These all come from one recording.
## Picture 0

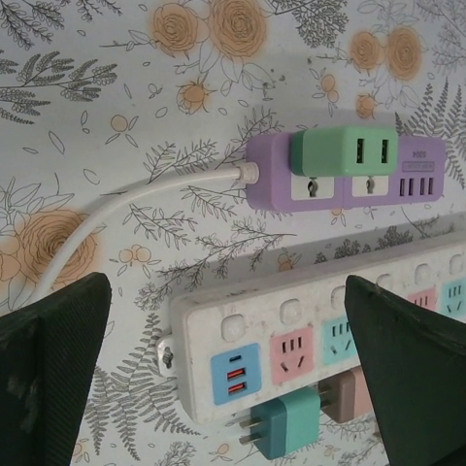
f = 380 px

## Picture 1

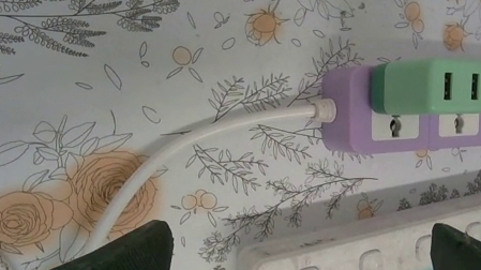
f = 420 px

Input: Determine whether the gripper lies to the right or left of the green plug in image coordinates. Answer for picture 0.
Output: left
